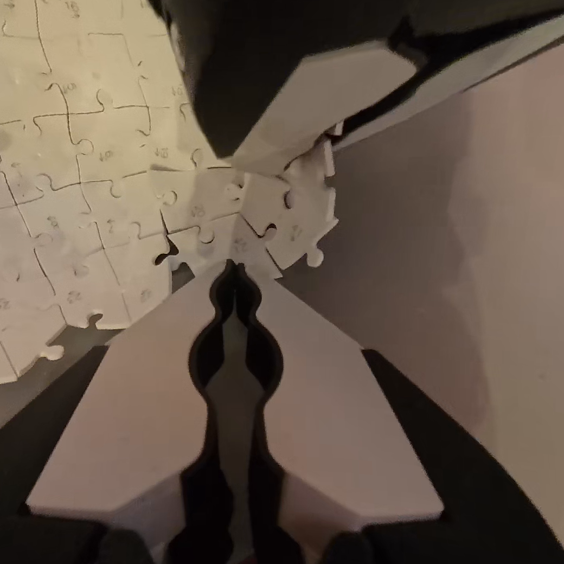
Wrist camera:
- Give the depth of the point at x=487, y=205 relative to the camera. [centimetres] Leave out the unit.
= 14.2
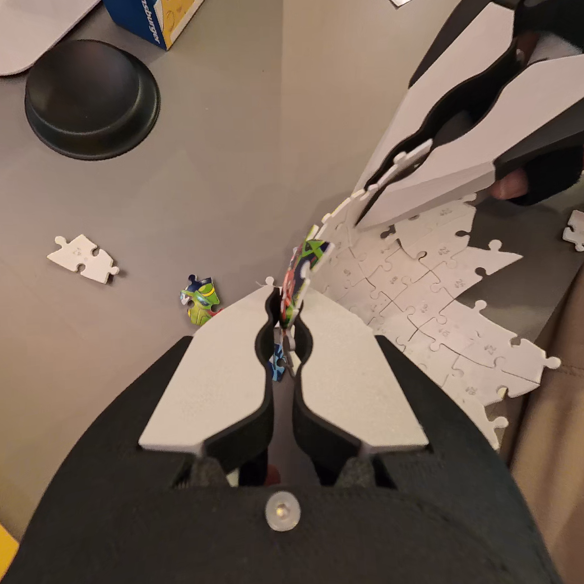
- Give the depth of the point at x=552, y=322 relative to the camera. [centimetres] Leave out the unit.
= 22.5
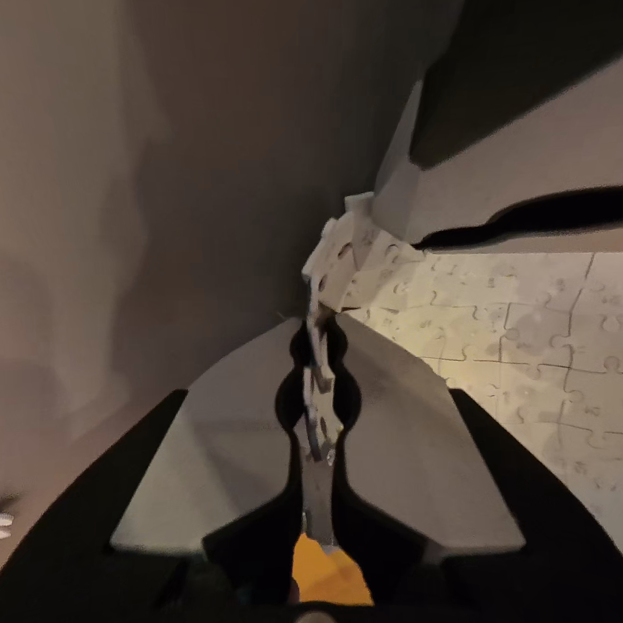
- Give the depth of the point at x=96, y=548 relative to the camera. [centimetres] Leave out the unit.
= 6.0
